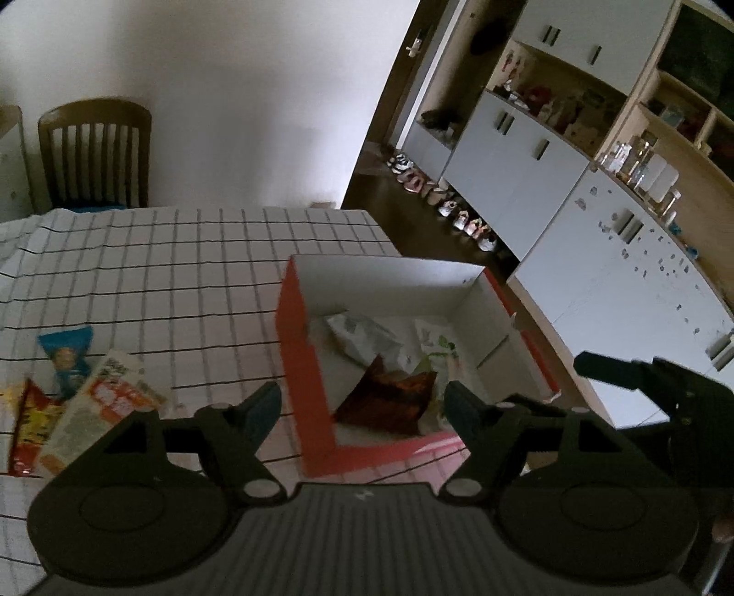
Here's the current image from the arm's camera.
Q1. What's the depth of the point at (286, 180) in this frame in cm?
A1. 122.3cm

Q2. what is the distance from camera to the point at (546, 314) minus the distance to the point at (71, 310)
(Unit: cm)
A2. 151.3cm

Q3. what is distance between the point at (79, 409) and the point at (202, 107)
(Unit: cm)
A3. 100.8cm

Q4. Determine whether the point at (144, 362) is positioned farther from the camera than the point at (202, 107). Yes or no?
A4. no

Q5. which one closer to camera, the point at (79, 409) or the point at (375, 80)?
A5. the point at (79, 409)

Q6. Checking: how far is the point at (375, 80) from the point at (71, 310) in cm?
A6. 113.6cm

